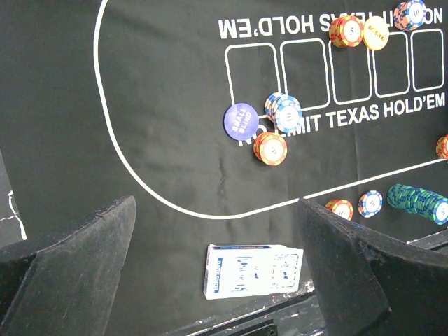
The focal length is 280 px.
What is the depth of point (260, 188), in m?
0.38
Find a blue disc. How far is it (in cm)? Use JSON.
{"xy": [241, 117], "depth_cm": 35.2}
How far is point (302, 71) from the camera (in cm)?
37.5
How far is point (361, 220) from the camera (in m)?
0.44
